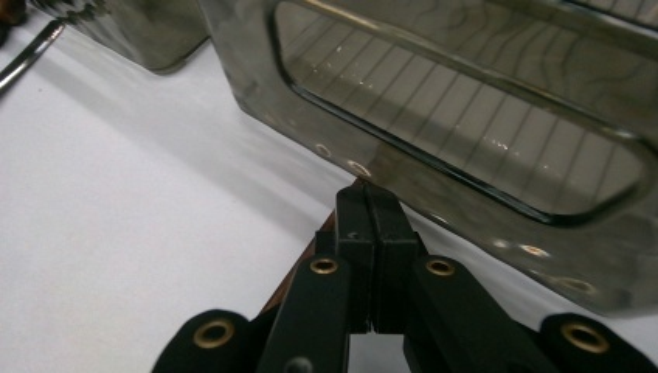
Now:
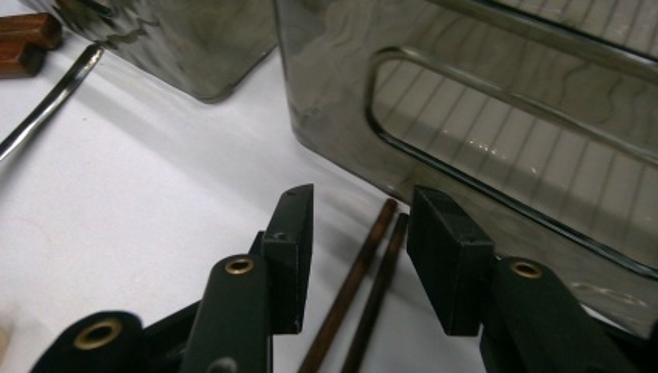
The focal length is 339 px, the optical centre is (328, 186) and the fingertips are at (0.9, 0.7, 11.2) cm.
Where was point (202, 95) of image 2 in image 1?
[153, 66]
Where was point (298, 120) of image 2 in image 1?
[233, 84]
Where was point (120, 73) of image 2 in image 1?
[78, 47]
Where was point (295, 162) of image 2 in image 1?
[238, 129]
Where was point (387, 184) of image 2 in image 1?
[318, 146]
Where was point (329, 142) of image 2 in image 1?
[262, 105]
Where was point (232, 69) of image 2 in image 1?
[181, 40]
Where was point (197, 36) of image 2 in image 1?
[138, 3]
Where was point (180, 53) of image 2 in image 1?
[120, 19]
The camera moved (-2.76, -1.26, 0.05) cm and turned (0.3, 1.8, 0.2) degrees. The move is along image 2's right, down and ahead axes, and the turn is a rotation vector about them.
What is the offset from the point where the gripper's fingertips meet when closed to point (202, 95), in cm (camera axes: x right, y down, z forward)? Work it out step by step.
In image 1: (153, 66)
Lens distortion: small
Corrected for the turn = (153, 66) rotated by (-0.3, -1.8, -0.2) degrees = (139, 67)
Shift in x = 139 - 202 = -63 px
Pixels from centre = 139 - 328 = -189 px
Depth = (focal length × move right - pixels from centre × move ahead) / shift = (339 × (-2.76) - (-189) × 0.05) / (-63) = (-935.64 - (-9.45)) / (-63) = -926.19 / (-63) = 14.7 cm
Right of the camera = (x - centre x) × depth / focal length = (202 - 328) × 14.7 / 339 = -5.5 cm
Down from the camera = (y - centre y) × depth / focal length = (95 - 186) × 14.7 / 339 = -3.9 cm
Offset = (right, down, depth) - fingertips = (-5.5, -3.9, 14.7) - (0.9, 0.7, 11.2) = (-6.4, -4.6, 3.5) cm
Between the fingers? no
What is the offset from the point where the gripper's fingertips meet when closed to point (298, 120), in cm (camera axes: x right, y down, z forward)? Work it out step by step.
In image 1: (233, 84)
Lens distortion: small
Corrected for the turn = (233, 84) rotated by (-0.3, -1.8, -0.2) degrees = (221, 85)
Shift in x = 221 - 298 = -77 px
Pixels from centre = 221 - 328 = -107 px
Depth = (focal length × move right - pixels from centre × move ahead) / shift = (339 × (-2.76) - (-107) × 0.05) / (-77) = (-935.64 - (-5.35)) / (-77) = -930.29 / (-77) = 12.1 cm
Right of the camera = (x - centre x) × depth / focal length = (298 - 328) × 12.1 / 339 = -1.1 cm
Down from the camera = (y - centre y) × depth / focal length = (120 - 186) × 12.1 / 339 = -2.4 cm
Offset = (right, down, depth) - fingertips = (-1.1, -2.4, 12.1) - (0.9, 0.7, 11.2) = (-2.0, -3.1, 0.9) cm
Between the fingers? no
